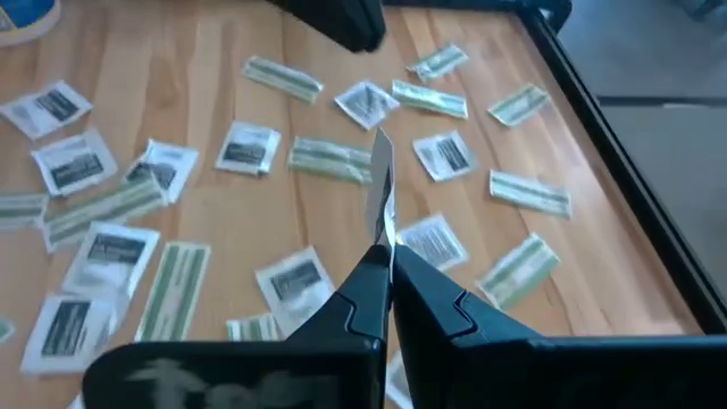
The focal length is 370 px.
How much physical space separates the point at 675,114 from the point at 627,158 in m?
2.08

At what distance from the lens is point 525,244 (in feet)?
1.14

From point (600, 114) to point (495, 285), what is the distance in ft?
0.89

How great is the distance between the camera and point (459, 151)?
0.39 meters

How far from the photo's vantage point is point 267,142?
0.36 meters

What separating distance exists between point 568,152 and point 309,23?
0.38m

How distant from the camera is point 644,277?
0.35m

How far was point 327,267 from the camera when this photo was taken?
1.002 feet

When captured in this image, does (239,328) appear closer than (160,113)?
Yes

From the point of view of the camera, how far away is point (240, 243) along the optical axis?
30.4cm

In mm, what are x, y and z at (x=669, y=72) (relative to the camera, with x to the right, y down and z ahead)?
(1780, -746, 2119)

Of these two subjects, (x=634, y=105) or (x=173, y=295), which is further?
(x=634, y=105)

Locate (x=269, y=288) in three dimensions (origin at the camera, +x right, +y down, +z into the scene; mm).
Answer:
(-72, 68, 290)

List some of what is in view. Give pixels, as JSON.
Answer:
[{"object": "packet", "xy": [381, 186]}]

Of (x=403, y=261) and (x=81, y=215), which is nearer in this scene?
(x=403, y=261)

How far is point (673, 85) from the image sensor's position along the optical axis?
6.753ft

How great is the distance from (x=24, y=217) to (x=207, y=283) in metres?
0.15

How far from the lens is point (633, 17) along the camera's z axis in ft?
7.76
